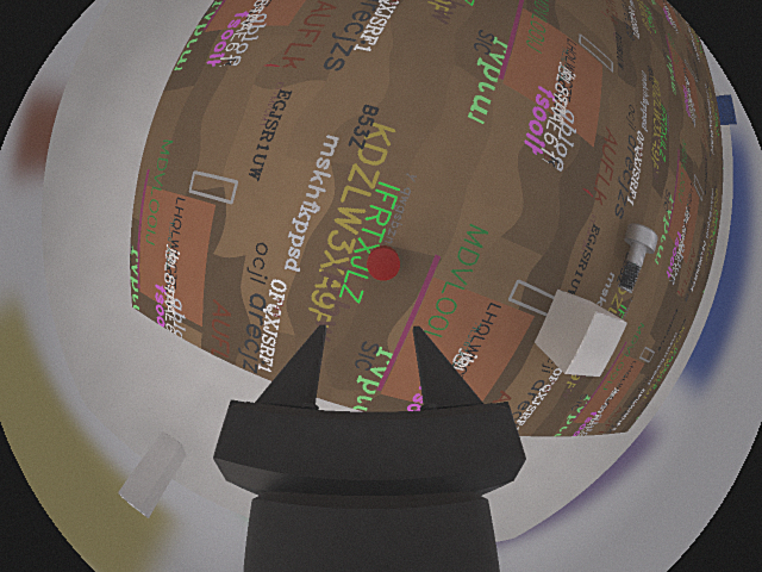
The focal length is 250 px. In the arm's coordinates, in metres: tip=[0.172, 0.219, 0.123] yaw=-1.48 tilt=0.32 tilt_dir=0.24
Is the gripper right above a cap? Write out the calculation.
Cap: pixel (383, 262)
Spot straight below the gripper: (374, 282)
Error right in the image ~ 0.007 m
Error up in the image ~ 0.017 m
Image right, in the arm's axes = (cos(yaw), sin(yaw)) = (cos(-1.48), sin(-1.48)) = (0.091, -0.996)
Image up, in the arm's axes = (-sin(yaw), cos(yaw)) = (0.996, 0.091)
Move = error right * image right + error up * image up = 0.007 * (0.091, -0.996) + 0.017 * (0.996, 0.091) = (0.018, -0.005) m
New position = tip + move = (0.172, 0.219) + (0.018, -0.005) = (0.190, 0.214) m
Distance to move = sqrt(0.018**2 + (-0.005)**2) = 0.019 m
Lined up (within 0.02 m)? 0.019 < 0.02, so yes
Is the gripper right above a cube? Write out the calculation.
Cube: pixel (579, 335)
Spot straight below the gripper: (374, 282)
Error right in the image ~ 0.160 m
Error up in the image ~ -0.023 m
Image right, in the arm's axes = (cos(yaw), sin(yaw)) = (cos(-1.48), sin(-1.48)) = (0.091, -0.996)
Image up, in the arm's axes = (-sin(yaw), cos(yaw)) = (0.996, 0.091)
Move = error right * image right + error up * image up = 0.160 * (0.091, -0.996) + (-0.023) * (0.996, 0.091) = (-0.008, -0.161) m
New position = tip + move = (0.172, 0.219) + (-0.008, -0.161) = (0.164, 0.058) m
Distance to move = sqrt((-0.008)**2 + (-0.161)**2) = 0.161 m
Lined up (within 0.02 m)? 0.161 >= 0.02, so no
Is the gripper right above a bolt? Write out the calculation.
Bolt: pixel (638, 248)
Spot straight below the gripper: (374, 282)
Error right in the image ~ 0.255 m
Error up in the image ~ 0.051 m
Image right, in the arm's axes = (cos(yaw), sin(yaw)) = (cos(-1.48), sin(-1.48)) = (0.091, -0.996)
Image up, in the arm's axes = (-sin(yaw), cos(yaw)) = (0.996, 0.091)
Move = error right * image right + error up * image up = 0.255 * (0.091, -0.996) + 0.051 * (0.996, 0.091) = (0.074, -0.249) m
New position = tip + move = (0.172, 0.219) + (0.074, -0.249) = (0.246, -0.030) m
Distance to move = sqrt(0.074**2 + (-0.249)**2) = 0.260 m
Lined up (within 0.02 m)? 0.260 >= 0.02, so no
